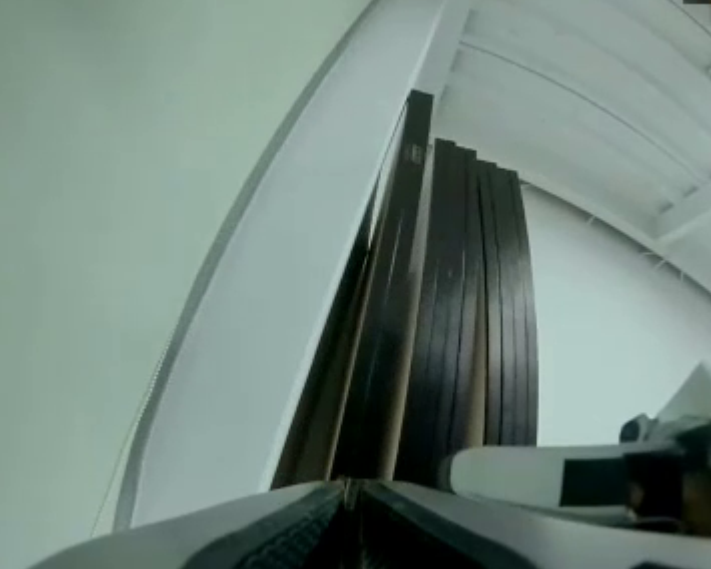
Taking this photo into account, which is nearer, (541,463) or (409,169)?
(541,463)

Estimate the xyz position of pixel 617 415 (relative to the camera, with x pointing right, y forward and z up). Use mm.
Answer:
(1738, 1501, -796)

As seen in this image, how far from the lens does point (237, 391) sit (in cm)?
38.5

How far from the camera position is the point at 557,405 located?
4.806ft

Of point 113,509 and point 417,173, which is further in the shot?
point 417,173

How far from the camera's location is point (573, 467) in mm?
98

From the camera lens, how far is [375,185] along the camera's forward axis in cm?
55.9

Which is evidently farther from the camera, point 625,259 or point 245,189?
point 625,259

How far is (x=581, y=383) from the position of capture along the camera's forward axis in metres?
1.54

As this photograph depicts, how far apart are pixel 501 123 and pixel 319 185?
5.975 ft

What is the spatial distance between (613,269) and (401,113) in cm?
220.2

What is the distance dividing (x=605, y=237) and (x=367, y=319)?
2.46 meters

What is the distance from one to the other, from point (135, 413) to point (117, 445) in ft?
0.18

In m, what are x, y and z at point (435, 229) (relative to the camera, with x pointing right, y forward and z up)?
(0.188, 0.705, 0.132)

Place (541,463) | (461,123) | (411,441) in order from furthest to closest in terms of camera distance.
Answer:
(461,123) → (411,441) → (541,463)

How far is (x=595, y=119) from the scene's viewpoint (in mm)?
1457

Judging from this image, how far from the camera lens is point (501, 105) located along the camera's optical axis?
1.66 metres

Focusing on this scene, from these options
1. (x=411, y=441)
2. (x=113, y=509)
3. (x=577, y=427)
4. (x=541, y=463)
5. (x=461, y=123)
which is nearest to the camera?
(x=541, y=463)

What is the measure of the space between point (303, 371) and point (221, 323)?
140mm

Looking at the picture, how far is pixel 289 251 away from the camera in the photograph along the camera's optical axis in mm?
465

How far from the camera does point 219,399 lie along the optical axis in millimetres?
378

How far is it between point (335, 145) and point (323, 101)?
13.2 centimetres

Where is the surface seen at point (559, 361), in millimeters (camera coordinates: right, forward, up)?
(1219, 1563, -425)
